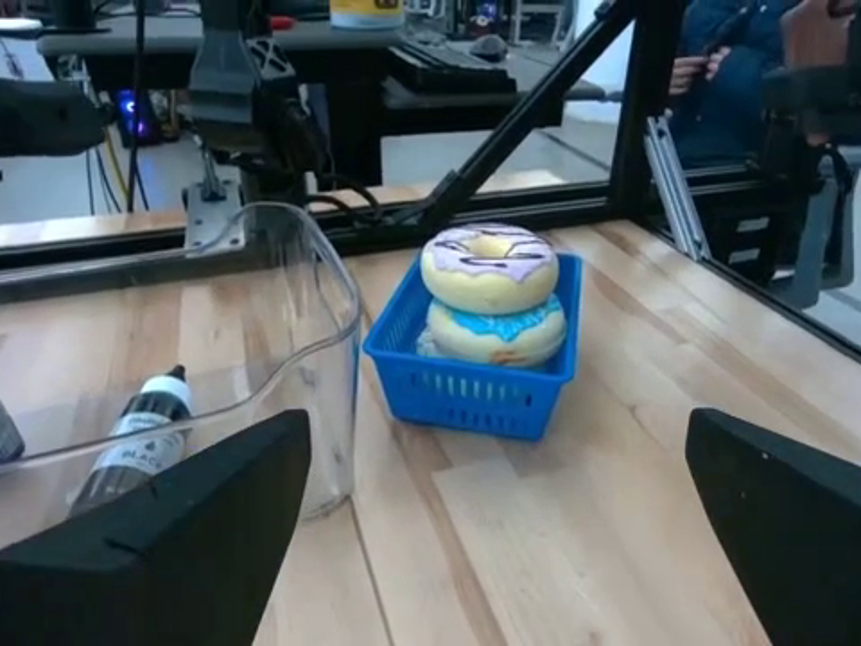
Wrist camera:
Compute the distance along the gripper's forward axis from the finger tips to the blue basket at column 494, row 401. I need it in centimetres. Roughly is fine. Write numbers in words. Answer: Nineteen centimetres.
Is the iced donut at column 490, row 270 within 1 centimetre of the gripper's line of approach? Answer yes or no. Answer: No.
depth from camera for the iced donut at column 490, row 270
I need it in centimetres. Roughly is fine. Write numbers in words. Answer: Thirty-two centimetres.
